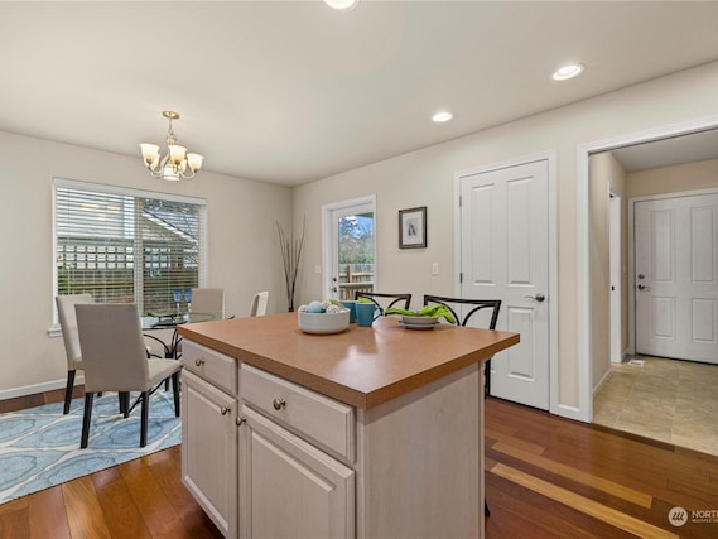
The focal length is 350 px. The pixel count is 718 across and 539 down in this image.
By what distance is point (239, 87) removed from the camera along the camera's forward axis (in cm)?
240

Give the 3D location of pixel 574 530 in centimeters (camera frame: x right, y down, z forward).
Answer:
(94, 114, 155)

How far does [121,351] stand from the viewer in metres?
2.19

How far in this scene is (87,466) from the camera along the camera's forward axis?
2.06 metres

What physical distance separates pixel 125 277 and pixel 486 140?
3917mm

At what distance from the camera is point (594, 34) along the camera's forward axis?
189 centimetres

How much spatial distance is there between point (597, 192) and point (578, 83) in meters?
1.27

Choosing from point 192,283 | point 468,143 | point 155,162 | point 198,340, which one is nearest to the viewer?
point 198,340

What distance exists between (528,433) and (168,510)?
2211mm

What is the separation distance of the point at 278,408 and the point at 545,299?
2.46 m

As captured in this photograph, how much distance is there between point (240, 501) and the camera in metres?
1.27

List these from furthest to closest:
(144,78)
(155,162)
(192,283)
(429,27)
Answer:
(192,283), (155,162), (144,78), (429,27)

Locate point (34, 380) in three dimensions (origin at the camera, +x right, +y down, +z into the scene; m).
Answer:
(-2.99, 1.02, 3.26)

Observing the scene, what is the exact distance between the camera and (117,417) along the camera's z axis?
2692mm

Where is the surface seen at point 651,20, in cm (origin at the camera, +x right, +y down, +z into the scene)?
(147, -125, 178)

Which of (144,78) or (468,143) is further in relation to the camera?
(468,143)

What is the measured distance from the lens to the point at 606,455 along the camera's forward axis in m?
2.16

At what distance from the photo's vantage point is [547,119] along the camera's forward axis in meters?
2.79

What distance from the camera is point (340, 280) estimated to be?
477cm

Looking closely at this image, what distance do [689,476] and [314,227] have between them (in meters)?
4.21

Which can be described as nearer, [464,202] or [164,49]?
[164,49]

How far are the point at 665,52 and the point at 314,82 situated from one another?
2.07m
